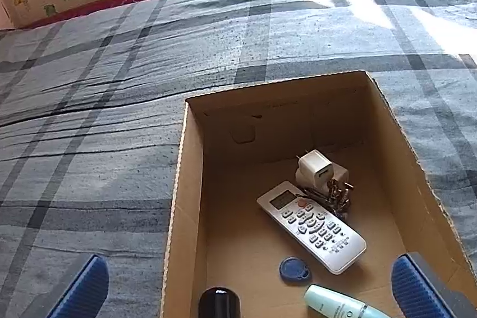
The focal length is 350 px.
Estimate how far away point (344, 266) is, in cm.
30.7
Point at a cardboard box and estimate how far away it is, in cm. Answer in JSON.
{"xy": [245, 140], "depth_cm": 43.7}
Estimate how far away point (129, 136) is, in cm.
55.6
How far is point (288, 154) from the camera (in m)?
0.451
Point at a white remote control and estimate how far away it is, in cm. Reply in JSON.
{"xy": [329, 239], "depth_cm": 32.9}
